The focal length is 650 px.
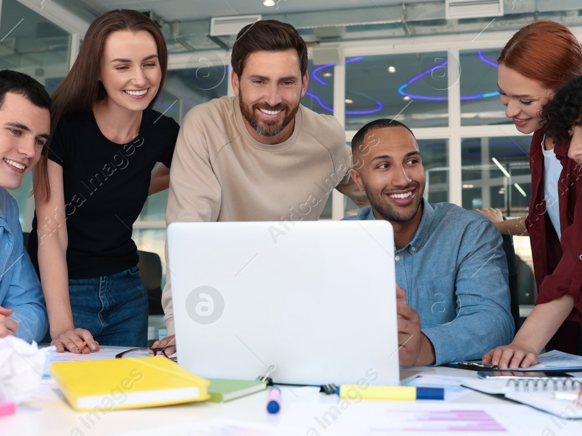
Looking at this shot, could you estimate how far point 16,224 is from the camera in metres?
2.09

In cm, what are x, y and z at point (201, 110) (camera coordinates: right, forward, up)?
(-31, 226, 37)

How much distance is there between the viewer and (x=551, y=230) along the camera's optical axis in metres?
2.15

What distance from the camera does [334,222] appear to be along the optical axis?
1.12 metres

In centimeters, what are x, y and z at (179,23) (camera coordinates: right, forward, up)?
(-116, 686, 205)

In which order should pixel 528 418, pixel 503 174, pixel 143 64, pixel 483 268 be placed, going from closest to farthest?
1. pixel 528 418
2. pixel 483 268
3. pixel 143 64
4. pixel 503 174

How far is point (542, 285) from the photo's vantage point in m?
1.89

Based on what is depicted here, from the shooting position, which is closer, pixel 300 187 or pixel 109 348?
pixel 109 348

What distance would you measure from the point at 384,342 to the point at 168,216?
115 centimetres

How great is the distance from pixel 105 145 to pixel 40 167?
22 centimetres

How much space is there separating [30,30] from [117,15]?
454cm

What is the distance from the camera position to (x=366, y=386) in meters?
1.07

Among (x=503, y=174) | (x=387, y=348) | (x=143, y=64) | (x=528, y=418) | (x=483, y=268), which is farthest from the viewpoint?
(x=503, y=174)

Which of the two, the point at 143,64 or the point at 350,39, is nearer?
the point at 143,64

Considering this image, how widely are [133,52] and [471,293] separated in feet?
4.33

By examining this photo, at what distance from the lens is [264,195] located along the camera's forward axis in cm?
222

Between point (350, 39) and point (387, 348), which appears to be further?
point (350, 39)

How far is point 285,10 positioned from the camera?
6.48 metres

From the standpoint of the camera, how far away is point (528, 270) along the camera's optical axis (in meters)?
5.96

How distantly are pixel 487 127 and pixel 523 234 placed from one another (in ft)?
13.9

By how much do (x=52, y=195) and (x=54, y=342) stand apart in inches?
20.1

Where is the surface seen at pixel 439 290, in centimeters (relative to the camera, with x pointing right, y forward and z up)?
(43, 187, -21)

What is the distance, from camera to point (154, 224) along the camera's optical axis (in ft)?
23.7
